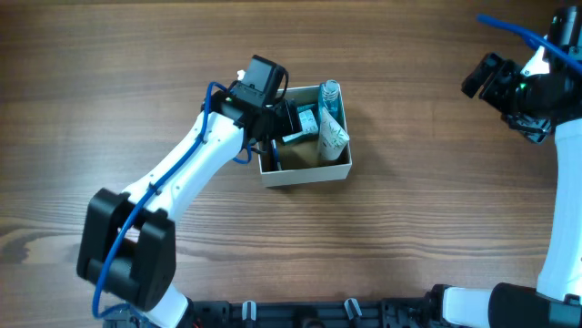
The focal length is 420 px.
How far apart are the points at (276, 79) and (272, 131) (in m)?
0.113
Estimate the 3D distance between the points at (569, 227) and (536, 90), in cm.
18.1
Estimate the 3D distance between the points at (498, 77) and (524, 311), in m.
0.315
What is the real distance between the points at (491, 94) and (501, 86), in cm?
1.8
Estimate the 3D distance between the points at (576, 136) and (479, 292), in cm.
26.7
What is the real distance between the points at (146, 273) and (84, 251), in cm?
7.7
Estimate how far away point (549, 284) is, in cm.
40.9
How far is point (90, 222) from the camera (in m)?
0.437
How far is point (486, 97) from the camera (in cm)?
58.0
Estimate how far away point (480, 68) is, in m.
0.594
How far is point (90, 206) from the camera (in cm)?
43.2
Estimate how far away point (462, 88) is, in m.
0.604
